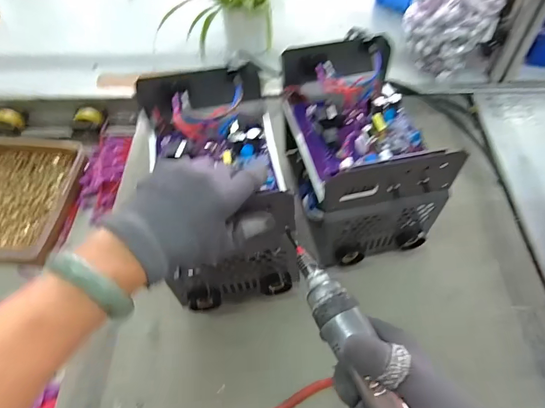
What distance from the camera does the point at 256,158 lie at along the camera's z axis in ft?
1.483

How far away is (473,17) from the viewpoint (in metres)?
0.640

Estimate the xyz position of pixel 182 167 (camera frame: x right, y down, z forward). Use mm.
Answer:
(-75, -31, 332)

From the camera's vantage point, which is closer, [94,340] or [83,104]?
[94,340]

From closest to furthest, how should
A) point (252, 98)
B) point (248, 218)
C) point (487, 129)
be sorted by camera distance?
point (248, 218) → point (252, 98) → point (487, 129)

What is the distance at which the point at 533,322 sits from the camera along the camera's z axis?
1.514 ft

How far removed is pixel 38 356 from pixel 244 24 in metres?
0.637

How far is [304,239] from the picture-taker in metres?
0.550

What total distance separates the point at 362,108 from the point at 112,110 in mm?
499

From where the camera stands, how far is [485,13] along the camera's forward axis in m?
0.641

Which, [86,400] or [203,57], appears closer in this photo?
[86,400]

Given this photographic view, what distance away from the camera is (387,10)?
86.6 cm

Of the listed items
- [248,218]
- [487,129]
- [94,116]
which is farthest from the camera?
[94,116]

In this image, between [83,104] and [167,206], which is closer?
[167,206]

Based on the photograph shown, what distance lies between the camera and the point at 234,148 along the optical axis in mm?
447

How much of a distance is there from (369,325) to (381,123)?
23.8cm

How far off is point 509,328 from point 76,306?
0.472 m

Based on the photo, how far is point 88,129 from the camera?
74.3 cm

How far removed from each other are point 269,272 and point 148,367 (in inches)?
6.98

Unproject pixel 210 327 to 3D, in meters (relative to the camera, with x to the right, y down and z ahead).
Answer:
(-0.075, 0.153, 0.487)

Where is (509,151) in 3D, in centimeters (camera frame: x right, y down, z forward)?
(40.0, -8.9, 62.4)

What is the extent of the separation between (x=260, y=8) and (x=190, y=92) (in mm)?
326

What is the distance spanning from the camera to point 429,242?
0.527 m
